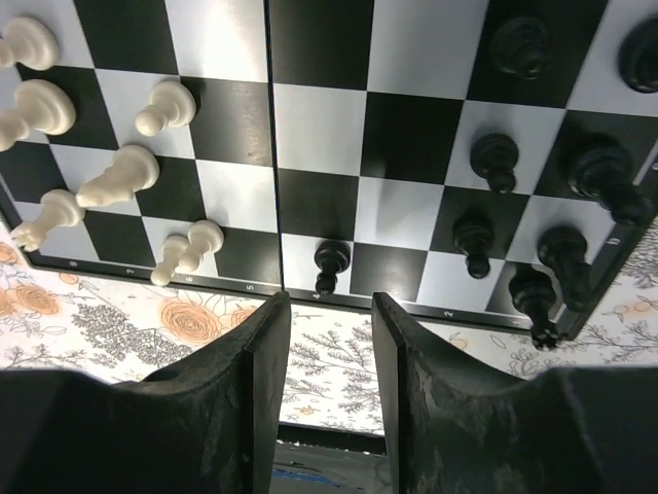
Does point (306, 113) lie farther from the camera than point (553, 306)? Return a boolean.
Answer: False
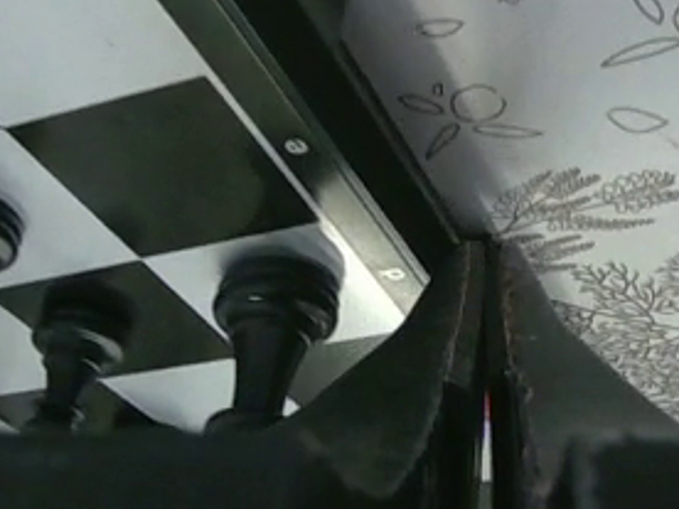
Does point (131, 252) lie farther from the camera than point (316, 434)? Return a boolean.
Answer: True
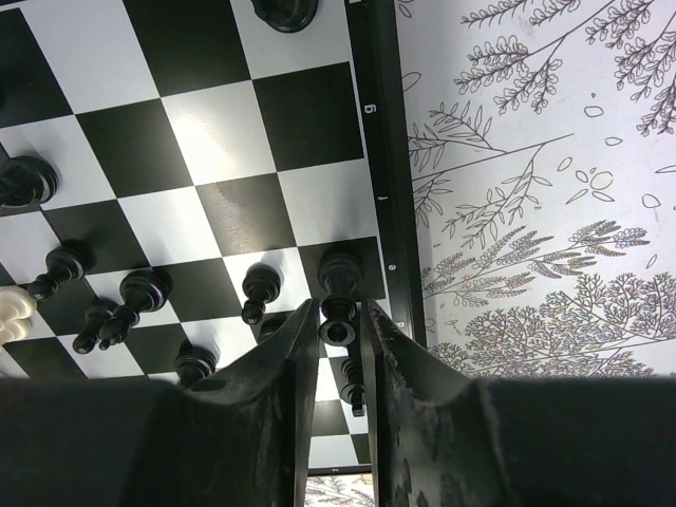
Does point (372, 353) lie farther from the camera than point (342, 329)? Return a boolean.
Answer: False
